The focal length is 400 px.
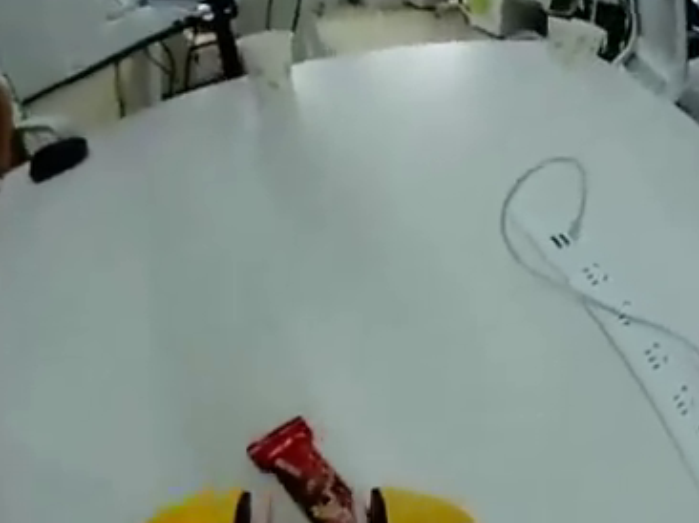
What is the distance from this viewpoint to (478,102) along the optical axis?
49.1cm

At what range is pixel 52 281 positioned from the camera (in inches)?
12.07

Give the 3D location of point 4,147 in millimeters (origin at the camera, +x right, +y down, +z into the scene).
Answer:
(-947, -357, 799)

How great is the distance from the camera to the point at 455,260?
0.989 feet

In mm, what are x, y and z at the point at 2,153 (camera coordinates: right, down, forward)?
(-950, -340, 797)

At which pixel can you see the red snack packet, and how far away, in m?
(308, 478), 0.187 m

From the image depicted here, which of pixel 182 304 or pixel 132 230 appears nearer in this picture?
pixel 182 304

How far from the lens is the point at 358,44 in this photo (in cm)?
290.0

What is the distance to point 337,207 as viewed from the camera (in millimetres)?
347

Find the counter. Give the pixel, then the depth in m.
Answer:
(323, 231), 0.327 m

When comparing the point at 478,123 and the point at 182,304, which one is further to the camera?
the point at 478,123

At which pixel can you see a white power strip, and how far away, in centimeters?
[650,367], 23.0 centimeters

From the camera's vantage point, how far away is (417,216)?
1.104 feet

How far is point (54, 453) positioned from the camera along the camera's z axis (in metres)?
0.199

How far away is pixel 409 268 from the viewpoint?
0.298 m

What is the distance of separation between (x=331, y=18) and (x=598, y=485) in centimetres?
429.5

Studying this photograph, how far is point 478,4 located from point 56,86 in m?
4.334

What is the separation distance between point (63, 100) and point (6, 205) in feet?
11.894

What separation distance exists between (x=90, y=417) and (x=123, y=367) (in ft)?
0.144

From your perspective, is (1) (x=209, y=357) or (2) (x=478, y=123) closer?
(1) (x=209, y=357)
